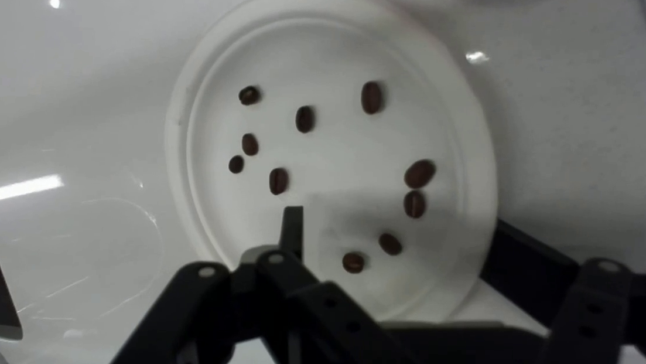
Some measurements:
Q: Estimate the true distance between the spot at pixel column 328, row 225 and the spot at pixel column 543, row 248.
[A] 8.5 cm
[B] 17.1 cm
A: A
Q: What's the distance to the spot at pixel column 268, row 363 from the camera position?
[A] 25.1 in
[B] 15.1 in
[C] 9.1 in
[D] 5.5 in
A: C
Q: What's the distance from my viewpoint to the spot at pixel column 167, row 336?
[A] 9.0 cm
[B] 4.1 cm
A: A
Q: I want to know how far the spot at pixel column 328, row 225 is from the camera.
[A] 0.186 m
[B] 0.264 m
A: A
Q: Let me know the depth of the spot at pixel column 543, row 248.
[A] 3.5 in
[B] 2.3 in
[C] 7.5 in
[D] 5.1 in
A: D
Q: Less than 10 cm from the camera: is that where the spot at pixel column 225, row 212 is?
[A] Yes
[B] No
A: B
